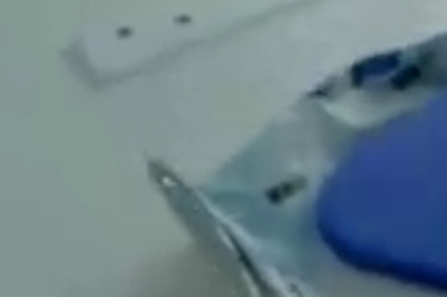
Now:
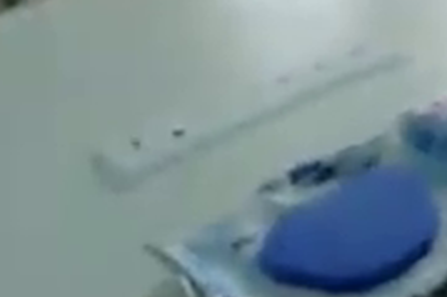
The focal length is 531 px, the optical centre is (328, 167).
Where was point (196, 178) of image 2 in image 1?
[206, 82]
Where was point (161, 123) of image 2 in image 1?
[160, 9]
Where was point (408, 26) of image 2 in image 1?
out of view
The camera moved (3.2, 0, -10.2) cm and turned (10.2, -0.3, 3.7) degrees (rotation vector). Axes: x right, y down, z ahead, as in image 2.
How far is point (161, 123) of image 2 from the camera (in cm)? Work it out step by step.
In image 1: (160, 9)
Lens distortion: too large to triangulate
Depth by eye ≈ 40.6 cm
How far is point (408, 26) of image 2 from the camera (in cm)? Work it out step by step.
In image 1: out of view, so can't triangulate
Depth by eye ≈ 55.8 cm
